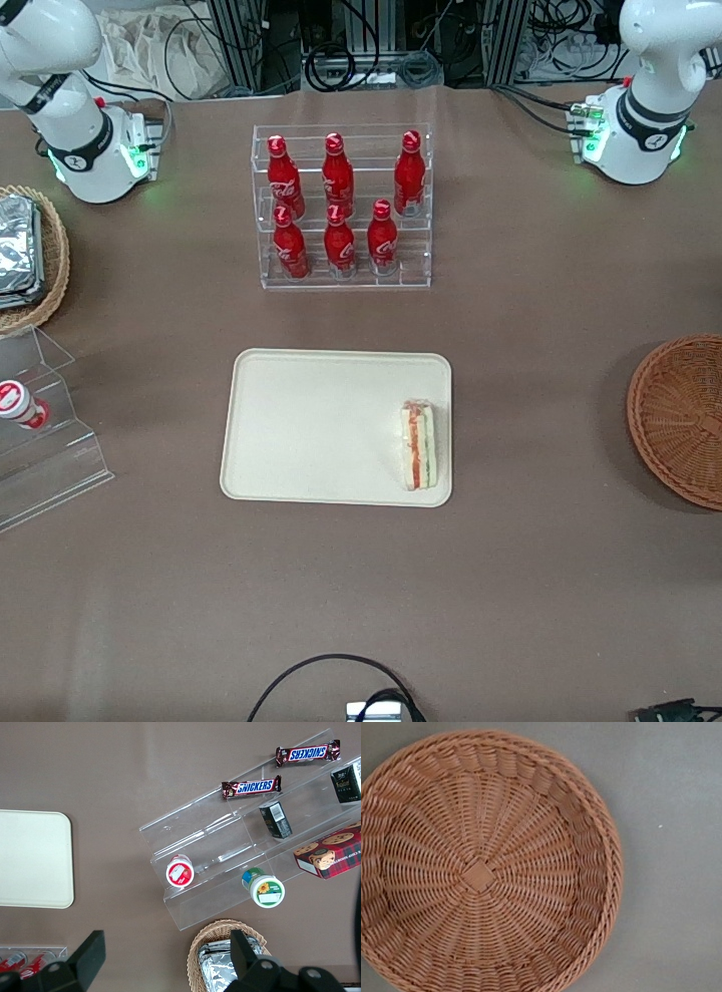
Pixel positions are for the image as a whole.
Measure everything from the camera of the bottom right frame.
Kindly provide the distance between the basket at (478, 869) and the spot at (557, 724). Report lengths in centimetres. Close to 16.9 cm.
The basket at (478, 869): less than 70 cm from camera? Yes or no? yes
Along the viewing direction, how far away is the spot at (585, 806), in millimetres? Close to 436 mm.
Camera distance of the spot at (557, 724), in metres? That's 0.474 m.
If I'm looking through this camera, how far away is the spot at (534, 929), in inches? I'd say 19.4 in.
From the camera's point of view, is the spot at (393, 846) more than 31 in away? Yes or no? no
